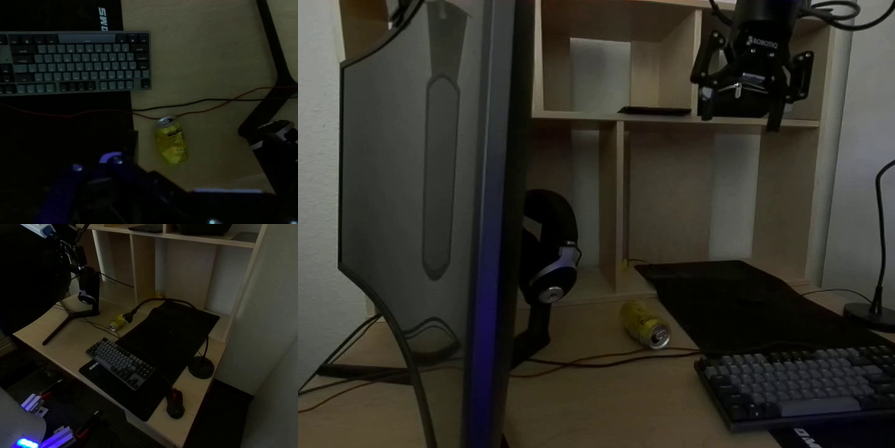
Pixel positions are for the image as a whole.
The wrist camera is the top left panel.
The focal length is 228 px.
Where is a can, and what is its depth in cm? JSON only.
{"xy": [172, 141], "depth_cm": 57.0}
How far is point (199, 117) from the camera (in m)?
0.62
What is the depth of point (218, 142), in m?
0.66
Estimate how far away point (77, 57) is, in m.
0.50
